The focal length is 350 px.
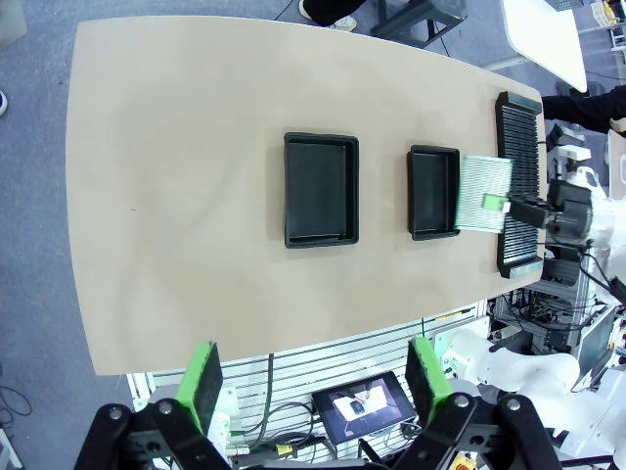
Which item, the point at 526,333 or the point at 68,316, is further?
the point at 526,333

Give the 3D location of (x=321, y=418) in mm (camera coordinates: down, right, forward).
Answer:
(435, 19, 782)

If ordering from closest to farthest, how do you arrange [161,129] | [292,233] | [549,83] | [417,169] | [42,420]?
[161,129] < [292,233] < [417,169] < [42,420] < [549,83]

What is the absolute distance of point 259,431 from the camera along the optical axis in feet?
2.55

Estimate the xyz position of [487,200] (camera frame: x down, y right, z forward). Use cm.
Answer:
(-6.1, 27.3, 50.4)

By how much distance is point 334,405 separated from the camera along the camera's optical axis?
2.647 feet

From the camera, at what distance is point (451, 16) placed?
1289 mm

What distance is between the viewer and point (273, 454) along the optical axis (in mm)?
748

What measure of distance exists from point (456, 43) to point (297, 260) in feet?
6.55

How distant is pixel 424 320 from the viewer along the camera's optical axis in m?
0.94

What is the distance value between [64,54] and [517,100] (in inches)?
63.75

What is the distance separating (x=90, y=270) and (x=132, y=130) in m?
0.23

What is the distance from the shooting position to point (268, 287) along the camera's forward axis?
0.60 metres

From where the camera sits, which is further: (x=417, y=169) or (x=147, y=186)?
(x=417, y=169)

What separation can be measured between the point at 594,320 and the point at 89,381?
262.6cm

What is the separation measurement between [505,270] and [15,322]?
1823 millimetres

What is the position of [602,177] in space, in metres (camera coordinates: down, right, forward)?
(-0.691, 3.238, 2.956)

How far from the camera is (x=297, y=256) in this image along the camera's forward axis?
0.62 metres

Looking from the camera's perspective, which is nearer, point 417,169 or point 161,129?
point 161,129

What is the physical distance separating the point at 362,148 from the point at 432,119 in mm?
196

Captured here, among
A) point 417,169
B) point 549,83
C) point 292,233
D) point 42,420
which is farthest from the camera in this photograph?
point 549,83

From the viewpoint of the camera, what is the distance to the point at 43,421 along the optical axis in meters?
1.16

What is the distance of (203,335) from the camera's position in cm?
56.6
